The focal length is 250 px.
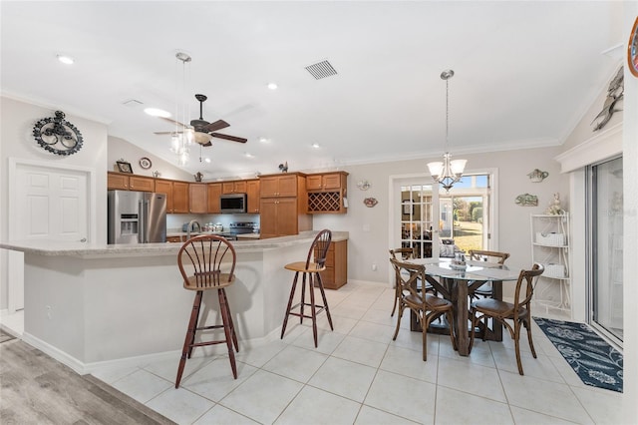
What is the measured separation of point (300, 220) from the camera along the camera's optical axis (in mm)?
5055

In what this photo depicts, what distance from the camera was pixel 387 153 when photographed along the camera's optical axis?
4715 mm

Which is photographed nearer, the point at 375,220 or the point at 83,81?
the point at 83,81

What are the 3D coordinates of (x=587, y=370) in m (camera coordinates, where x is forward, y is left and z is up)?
(2.18, -2.30, -1.35)

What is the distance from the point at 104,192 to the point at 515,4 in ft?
19.1

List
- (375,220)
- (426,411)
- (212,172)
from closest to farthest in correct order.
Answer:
1. (426,411)
2. (375,220)
3. (212,172)

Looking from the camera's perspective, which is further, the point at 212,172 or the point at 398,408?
the point at 212,172

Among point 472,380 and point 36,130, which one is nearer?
point 472,380

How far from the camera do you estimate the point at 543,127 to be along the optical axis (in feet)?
11.4

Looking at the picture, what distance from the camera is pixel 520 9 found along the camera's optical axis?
197cm

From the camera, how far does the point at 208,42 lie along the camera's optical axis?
2404 mm

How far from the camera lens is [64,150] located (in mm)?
3861

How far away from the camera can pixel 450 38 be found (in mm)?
2248

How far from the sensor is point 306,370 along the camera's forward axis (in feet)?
7.20

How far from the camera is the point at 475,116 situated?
3.41 meters

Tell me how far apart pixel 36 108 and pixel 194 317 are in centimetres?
414

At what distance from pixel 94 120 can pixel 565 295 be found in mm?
7557

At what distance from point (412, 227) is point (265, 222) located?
293 cm

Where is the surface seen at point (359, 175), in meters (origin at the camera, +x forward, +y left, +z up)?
(5.05, -0.80, 0.74)

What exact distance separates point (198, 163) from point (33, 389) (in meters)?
5.01

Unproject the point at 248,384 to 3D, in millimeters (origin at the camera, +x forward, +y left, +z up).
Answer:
(2004, 553, -1354)

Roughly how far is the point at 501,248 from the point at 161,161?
701 centimetres

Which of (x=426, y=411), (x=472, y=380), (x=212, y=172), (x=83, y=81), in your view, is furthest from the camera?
(x=212, y=172)
